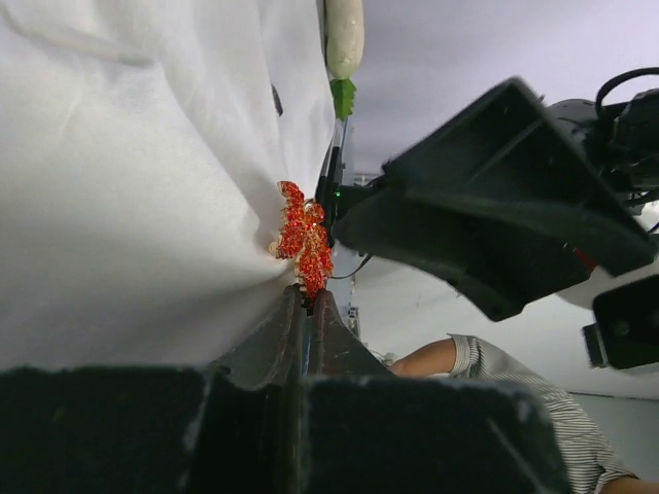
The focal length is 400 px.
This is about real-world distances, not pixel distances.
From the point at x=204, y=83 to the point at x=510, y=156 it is 15.6 cm.
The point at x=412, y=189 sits 14.7 cm from the camera.
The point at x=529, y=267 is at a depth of 21.6 cm.
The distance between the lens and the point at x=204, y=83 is 21.0 cm.
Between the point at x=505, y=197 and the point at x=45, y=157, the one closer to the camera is the point at x=45, y=157.
